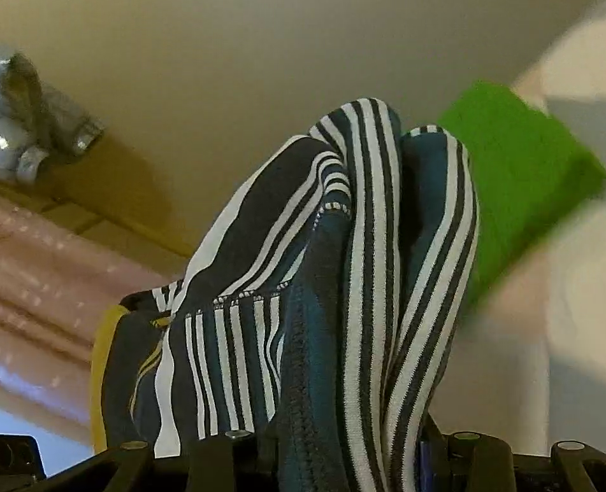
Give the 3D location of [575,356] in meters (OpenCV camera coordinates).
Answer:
(0.197, 0.076, 0.296)

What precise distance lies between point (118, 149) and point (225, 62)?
0.42 metres

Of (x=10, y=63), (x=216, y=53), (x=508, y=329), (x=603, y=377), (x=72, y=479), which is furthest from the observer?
(x=216, y=53)

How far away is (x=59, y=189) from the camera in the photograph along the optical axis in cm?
134.5

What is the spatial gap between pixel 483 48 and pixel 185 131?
958mm

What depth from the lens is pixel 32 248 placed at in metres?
0.99

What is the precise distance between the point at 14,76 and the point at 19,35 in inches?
15.18

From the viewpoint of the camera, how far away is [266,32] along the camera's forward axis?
1.26m

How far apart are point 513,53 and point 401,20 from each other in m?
0.40

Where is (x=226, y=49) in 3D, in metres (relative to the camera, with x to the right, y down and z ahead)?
(-0.225, -0.565, 1.265)

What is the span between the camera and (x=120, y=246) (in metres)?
1.25

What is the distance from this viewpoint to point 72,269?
101.6 centimetres

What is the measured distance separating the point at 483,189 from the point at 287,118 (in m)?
1.08

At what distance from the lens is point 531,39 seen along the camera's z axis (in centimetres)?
132.5

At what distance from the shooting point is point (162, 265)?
1.30m

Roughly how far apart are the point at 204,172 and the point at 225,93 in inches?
10.45

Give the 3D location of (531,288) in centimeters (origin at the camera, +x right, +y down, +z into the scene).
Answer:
(18.9, 3.2, 36.0)

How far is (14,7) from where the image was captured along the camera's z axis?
3.450ft

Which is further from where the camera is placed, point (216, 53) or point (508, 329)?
point (216, 53)

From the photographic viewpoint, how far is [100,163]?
1.38 m

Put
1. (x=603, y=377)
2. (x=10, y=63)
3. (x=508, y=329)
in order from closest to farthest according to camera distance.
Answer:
1. (x=603, y=377)
2. (x=508, y=329)
3. (x=10, y=63)

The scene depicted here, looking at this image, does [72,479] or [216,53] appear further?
[216,53]

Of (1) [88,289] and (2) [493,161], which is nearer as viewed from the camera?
(2) [493,161]
